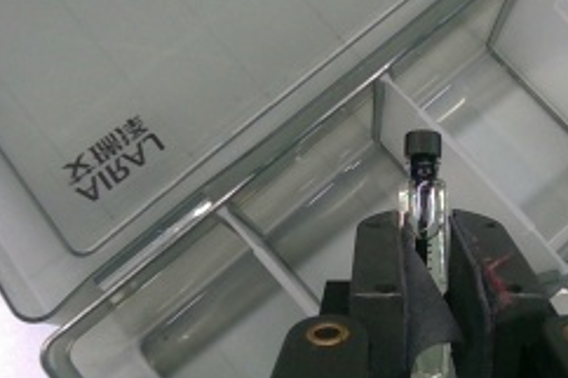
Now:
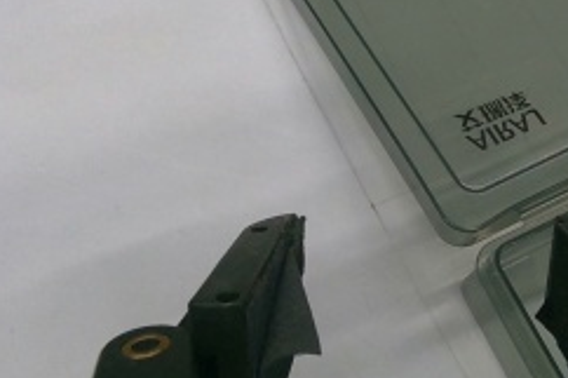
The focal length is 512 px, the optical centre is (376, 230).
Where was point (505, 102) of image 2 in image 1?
[119, 133]
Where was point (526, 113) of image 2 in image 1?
[143, 141]
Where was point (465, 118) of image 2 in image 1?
[75, 167]
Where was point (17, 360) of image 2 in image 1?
out of view
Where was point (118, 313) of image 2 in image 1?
out of view
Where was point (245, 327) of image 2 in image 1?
on the gripper
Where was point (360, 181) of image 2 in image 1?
[12, 257]
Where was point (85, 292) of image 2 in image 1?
out of view
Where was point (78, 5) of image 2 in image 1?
out of view
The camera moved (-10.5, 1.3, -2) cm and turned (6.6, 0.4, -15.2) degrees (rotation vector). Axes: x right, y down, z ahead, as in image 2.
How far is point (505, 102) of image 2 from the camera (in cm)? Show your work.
Match in image 1: (119, 133)
Lens distortion: small
With the camera's turn undone = (119, 133) rotated by (-6.6, -0.4, 15.2) degrees = (146, 129)
Shift in x = 146 - 505 = -359 px
Pixels from centre = 146 - 376 = -230 px
Depth = (focal length * move right - pixels from centre * move ahead) / shift = (512 * (-10.5) - (-230) * (-2)) / (-359) = (-5376 - 460) / (-359) = -5836 / (-359) = 16.3 cm
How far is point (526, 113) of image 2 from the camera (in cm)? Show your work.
Match in image 1: (143, 141)
Lens distortion: small
With the camera's turn undone = (143, 141) rotated by (-6.6, -0.4, 15.2) degrees = (167, 143)
Shift in x = 167 - 526 = -359 px
Pixels from centre = 167 - 376 = -209 px
Depth = (focal length * move right - pixels from centre * move ahead) / shift = (512 * (-10.5) - (-209) * (-2)) / (-359) = (-5376 - 418) / (-359) = -5794 / (-359) = 16.1 cm
